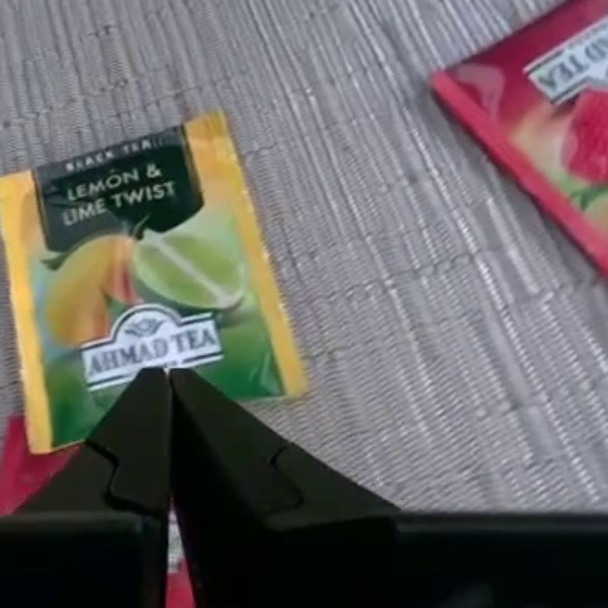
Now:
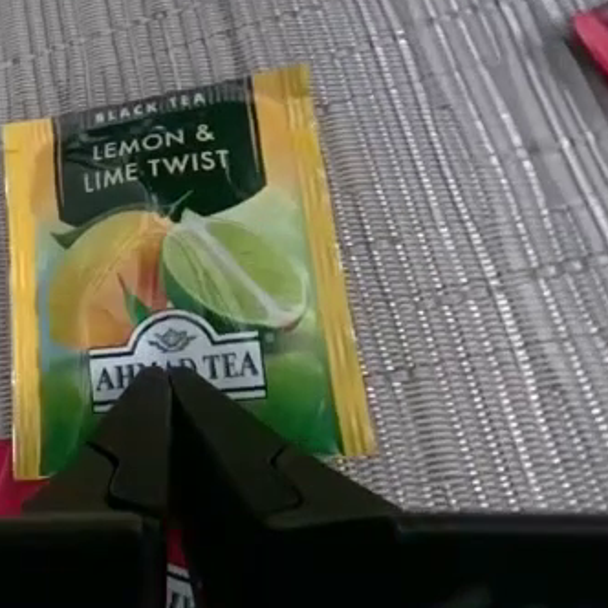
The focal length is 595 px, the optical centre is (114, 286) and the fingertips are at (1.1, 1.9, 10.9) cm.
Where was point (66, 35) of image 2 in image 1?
[47, 102]
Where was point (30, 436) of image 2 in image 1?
[40, 418]
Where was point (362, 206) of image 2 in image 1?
[287, 229]
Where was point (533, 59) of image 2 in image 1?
[409, 109]
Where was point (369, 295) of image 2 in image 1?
[296, 298]
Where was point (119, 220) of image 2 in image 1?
[95, 244]
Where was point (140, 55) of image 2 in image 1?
[108, 116]
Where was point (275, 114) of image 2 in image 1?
[205, 152]
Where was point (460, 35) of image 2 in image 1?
[355, 92]
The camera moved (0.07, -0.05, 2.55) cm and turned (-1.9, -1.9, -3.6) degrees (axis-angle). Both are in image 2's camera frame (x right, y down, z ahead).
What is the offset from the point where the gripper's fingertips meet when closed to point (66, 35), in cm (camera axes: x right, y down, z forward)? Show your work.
In image 1: (47, 102)
Lens distortion: small
Corrected for the turn = (47, 102) rotated by (1.9, 1.9, 3.6) degrees = (79, 77)
Parallax in y = 77 − 35 = 42 px
Pixels from centre = 77 − 286 = -209 px
Depth = (focal length × move down − pixels from centre × move ahead) / parallax = (595 × (-0.05) − (-209) × 2.55) / 42 = (-29.75 − (-532.95)) / 42 = 503.2 / 42 = 12.0 cm
Right of the camera = (x − centre x) × depth / focal length = (66 − 114) × 12.0 / 595 = -1.0 cm
Down from the camera = (y − centre y) × depth / focal length = (35 − 286) × 12.0 / 595 = -5.1 cm
From the fingertips = (right, down, depth) − fingertips = (-1.0, -5.1, 12.0) − (1.1, 1.9, 10.9) = (-2.1, -7.0, 1.1) cm
Would closing now pinch that exact spot? no
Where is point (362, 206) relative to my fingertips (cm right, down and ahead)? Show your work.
In image 1: (287, 229)
Lens distortion: small
Corrected for the turn = (287, 229) rotated by (1.9, 1.9, 3.6) degrees = (313, 220)
Parallax in x = 313 − 362 = -49 px
Pixels from centre = 313 − 114 = 199 px
Depth = (focal length × move right − pixels from centre × move ahead) / parallax = (595 × 0.07 − 199 × 2.55) / (-49) = (41.65 − 507.45) / (-49) = -465.8 / (-49) = 9.5 cm
Right of the camera = (x − centre x) × depth / focal length = (362 − 114) × 9.5 / 595 = 4.0 cm
Down from the camera = (y − centre y) × depth / focal length = (206 − 286) × 9.5 / 595 = -1.3 cm
From the fingertips = (right, down, depth) − fingertips = (4.0, -1.3, 9.5) − (1.1, 1.9, 10.9) = (2.9, -3.2, -1.4) cm
Would closing now pinch that exact spot? no
